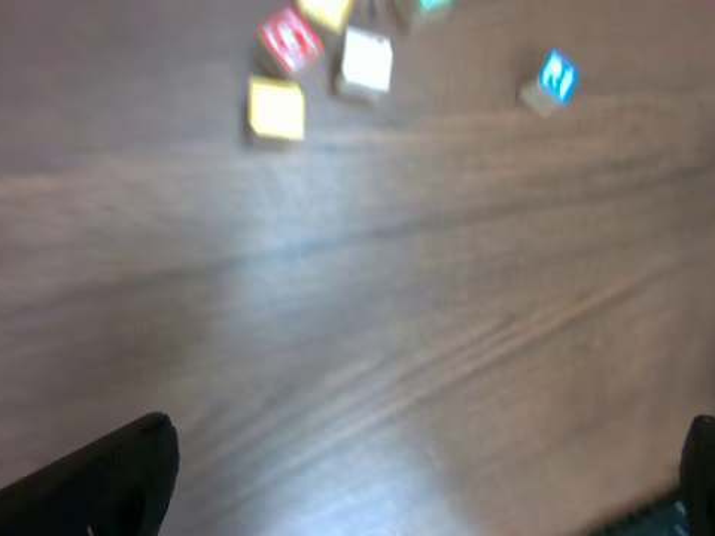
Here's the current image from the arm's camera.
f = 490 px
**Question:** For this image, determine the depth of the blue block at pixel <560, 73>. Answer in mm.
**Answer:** The depth is 372 millimeters.

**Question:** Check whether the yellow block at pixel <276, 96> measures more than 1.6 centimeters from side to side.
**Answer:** Yes

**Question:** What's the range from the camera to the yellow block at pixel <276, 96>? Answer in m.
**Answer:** Roughly 0.293 meters.

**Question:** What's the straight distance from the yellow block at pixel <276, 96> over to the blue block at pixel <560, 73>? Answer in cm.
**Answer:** 21.6 centimeters

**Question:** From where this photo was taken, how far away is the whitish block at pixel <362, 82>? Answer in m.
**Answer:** Somewhere near 0.315 meters.

